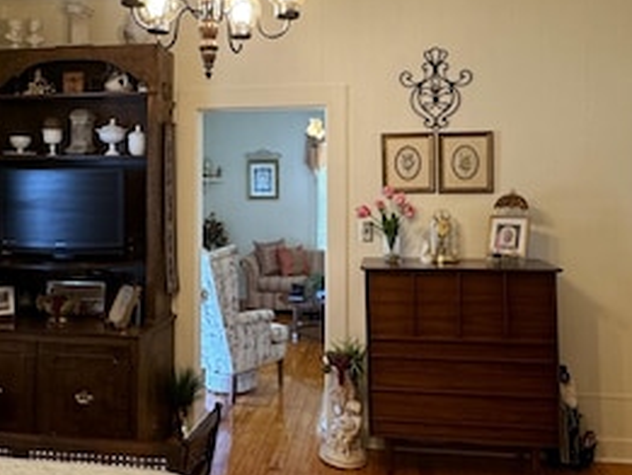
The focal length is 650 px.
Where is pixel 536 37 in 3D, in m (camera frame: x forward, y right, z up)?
(3.74, 1.25, 1.16)

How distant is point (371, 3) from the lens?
3.79 metres

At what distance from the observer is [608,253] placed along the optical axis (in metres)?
3.80

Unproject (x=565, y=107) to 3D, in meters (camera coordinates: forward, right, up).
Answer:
(3.76, 1.40, 0.76)

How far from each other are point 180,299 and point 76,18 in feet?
6.07

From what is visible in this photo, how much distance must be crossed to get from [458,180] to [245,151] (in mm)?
4201

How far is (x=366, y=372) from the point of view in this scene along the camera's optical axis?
3630 mm

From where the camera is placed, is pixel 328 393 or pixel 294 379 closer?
pixel 328 393

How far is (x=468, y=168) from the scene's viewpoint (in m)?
3.82

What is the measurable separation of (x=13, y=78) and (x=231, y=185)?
396 centimetres

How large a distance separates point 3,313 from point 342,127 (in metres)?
2.27

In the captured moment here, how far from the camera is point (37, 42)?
3808mm

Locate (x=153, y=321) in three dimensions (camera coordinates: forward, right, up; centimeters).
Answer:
(371, -94, -46)

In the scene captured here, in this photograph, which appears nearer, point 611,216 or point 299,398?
point 611,216

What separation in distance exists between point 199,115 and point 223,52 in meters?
0.42

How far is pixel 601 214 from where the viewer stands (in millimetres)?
3788

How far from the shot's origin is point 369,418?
355 cm

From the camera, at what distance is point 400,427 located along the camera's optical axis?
11.6ft

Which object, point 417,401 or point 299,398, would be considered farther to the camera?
point 299,398

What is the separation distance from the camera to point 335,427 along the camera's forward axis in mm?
3694

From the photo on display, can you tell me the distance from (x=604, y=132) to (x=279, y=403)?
110 inches
